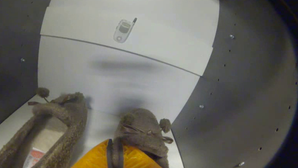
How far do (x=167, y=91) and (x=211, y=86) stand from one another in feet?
0.29

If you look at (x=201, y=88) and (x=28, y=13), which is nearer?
(x=28, y=13)

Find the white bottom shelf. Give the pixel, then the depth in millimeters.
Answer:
[98, 127], 206 millimeters

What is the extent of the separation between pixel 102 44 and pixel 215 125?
0.24 m

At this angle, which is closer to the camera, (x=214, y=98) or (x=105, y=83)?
(x=214, y=98)

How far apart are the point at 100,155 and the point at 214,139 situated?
0.518 ft

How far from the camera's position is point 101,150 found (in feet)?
0.33

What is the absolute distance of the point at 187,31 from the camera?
214mm

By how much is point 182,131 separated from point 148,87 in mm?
125

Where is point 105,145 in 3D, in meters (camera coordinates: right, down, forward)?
(-0.042, 0.075, 0.115)

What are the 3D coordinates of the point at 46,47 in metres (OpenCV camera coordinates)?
(-0.190, -0.087, 0.177)

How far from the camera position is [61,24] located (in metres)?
0.17

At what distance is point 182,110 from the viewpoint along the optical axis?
0.896 ft

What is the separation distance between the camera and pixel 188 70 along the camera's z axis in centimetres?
24.1

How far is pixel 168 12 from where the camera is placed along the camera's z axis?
0.20 m

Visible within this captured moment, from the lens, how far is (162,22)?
0.20 m

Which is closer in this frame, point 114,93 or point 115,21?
point 115,21

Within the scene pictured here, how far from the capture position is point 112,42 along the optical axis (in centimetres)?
20.0
